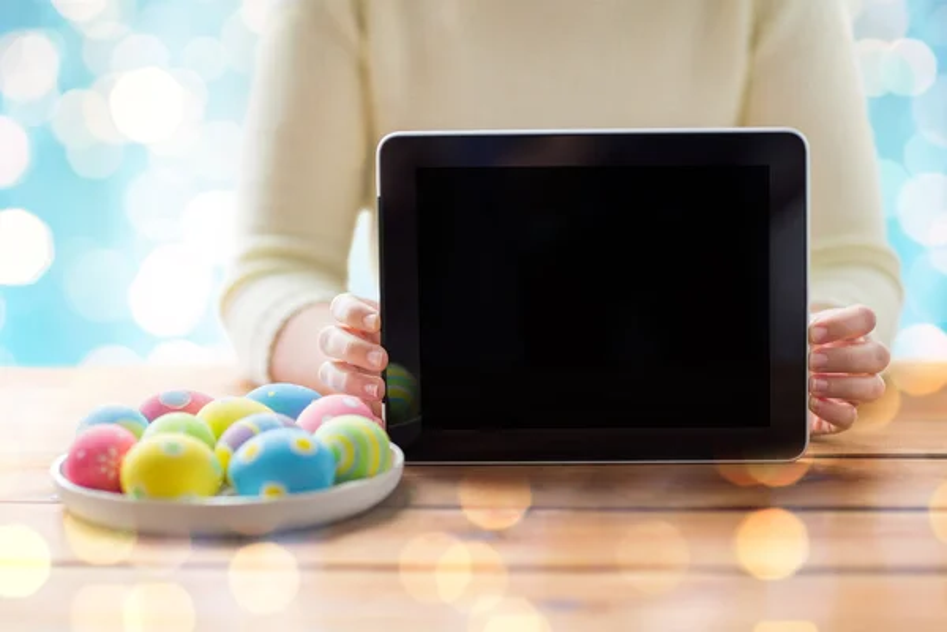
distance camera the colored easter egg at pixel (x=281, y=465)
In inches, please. Roughly 31.2in.
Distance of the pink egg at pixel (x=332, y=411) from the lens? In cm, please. Roughly 91.6cm.
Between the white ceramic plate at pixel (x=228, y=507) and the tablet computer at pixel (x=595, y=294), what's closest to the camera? The white ceramic plate.
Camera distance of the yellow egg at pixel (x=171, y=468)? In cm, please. Roughly 79.2cm.
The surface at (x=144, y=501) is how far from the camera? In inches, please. Roughly 30.8in.
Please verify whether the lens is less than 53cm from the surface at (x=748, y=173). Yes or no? No.
